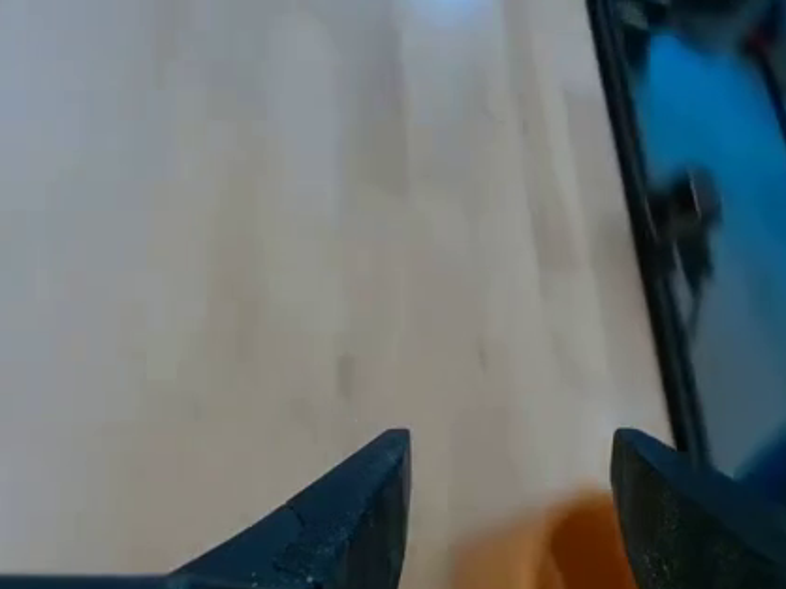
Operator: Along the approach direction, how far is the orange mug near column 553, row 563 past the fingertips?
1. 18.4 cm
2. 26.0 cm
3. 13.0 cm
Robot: 1.
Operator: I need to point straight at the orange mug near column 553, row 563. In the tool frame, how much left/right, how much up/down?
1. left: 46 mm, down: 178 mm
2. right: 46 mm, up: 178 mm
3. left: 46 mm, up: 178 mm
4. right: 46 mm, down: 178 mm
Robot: 4.
